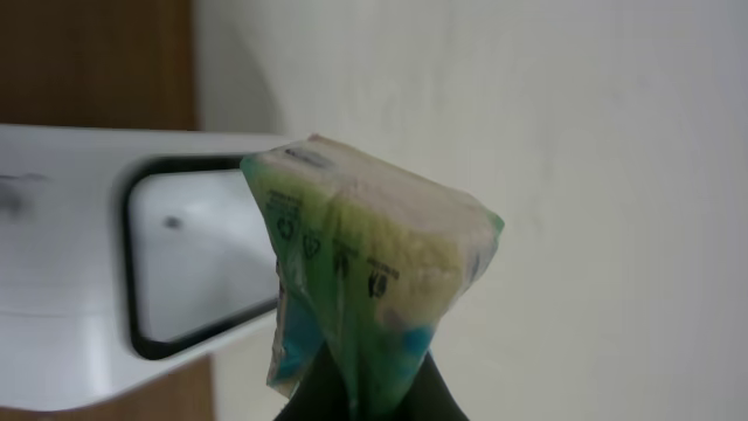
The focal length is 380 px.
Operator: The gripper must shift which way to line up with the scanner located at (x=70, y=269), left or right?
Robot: left
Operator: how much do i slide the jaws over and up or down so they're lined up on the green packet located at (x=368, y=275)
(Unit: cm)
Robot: 0.0 cm to the left and 3.1 cm up.
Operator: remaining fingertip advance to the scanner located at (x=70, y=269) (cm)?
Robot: 1.9 cm from the fingertips.
